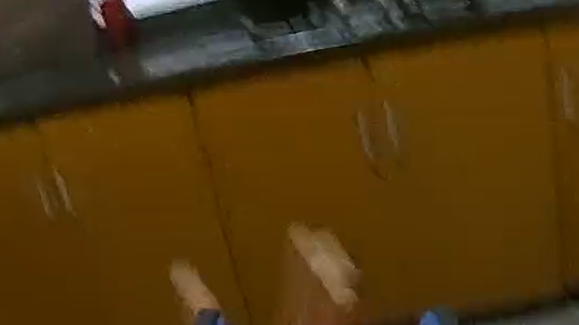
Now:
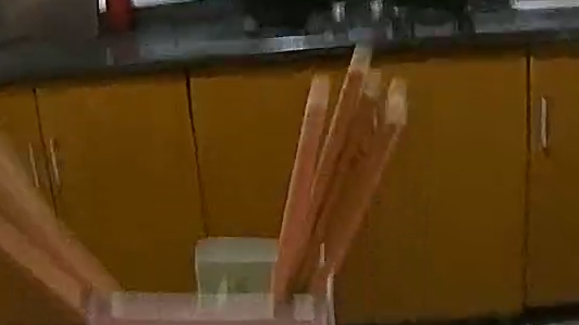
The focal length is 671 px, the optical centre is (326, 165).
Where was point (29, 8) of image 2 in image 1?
[26, 33]
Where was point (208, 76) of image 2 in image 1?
[211, 89]
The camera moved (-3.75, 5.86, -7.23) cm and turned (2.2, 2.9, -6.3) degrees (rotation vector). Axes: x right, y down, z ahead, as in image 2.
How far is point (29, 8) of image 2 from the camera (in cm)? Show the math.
In image 1: (26, 33)
Lens distortion: too large to triangulate
Depth ≈ 191.2 cm
